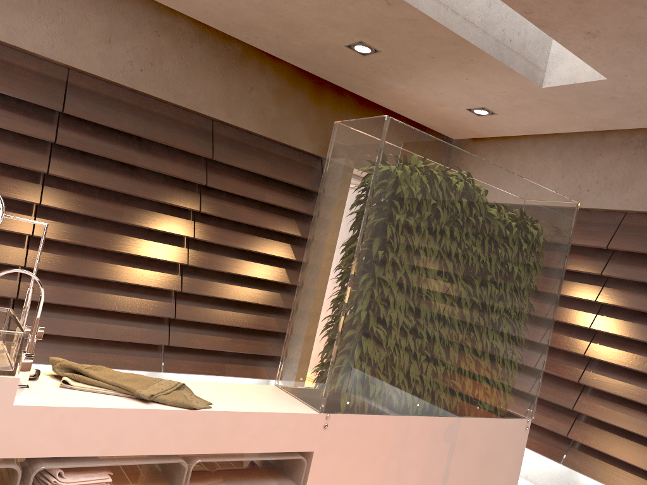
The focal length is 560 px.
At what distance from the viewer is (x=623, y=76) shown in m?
2.98

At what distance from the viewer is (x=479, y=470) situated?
2.80 meters

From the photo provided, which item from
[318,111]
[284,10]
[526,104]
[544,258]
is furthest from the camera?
[318,111]

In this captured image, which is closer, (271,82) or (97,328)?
(97,328)

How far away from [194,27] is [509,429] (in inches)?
125

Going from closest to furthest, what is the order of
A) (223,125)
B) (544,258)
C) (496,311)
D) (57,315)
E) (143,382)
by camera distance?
1. (143,382)
2. (496,311)
3. (544,258)
4. (57,315)
5. (223,125)

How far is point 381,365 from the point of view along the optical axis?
92.0 inches

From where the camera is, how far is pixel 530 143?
15.2 feet

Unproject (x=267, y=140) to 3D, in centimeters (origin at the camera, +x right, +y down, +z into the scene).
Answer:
(-43, -78, 430)

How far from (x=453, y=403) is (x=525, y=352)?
1.83 ft

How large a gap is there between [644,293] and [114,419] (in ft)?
11.1

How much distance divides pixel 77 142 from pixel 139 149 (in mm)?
392

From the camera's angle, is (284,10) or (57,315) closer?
(284,10)

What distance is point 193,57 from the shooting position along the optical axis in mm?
3816

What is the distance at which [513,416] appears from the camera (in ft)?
9.54

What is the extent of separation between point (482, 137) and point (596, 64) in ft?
5.96

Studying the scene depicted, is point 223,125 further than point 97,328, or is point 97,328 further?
point 223,125

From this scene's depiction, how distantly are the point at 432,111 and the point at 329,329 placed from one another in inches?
104

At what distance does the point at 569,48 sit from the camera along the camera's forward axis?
280cm

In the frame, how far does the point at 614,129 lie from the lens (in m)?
3.80

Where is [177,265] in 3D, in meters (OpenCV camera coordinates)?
(-1.02, 0.16, 3.92)

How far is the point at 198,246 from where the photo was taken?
398 centimetres

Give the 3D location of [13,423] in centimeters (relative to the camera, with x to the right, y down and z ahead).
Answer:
(-87, 51, 157)
